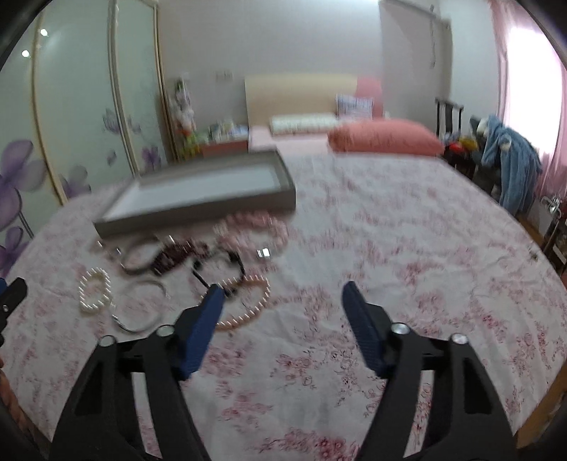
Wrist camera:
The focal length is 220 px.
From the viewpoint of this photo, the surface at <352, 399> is 11 centimetres away.
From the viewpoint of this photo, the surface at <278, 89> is 186 centimetres away.
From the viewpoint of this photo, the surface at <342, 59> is 174 centimetres away.
